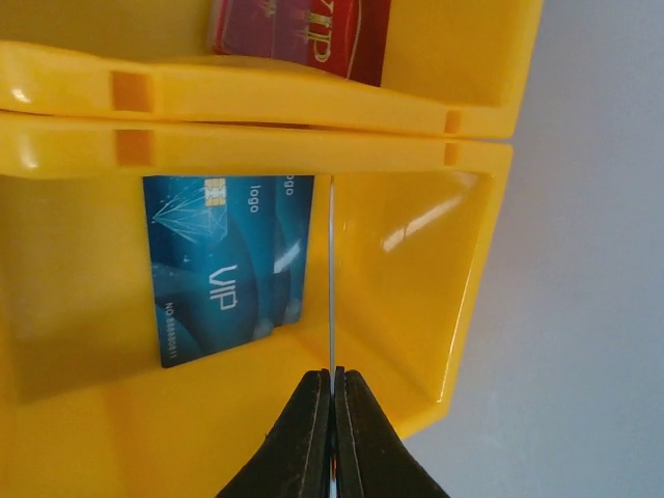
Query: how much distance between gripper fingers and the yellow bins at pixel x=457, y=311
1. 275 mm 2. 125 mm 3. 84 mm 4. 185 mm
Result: 3.
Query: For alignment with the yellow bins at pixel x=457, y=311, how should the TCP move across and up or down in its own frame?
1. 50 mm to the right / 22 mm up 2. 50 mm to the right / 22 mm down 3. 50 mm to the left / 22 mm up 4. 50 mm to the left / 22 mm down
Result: 2.
